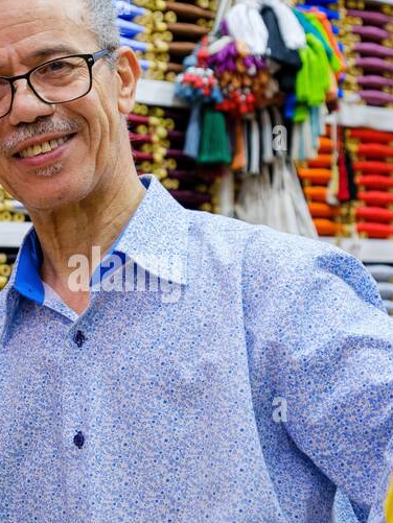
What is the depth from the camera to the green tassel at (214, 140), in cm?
426.2
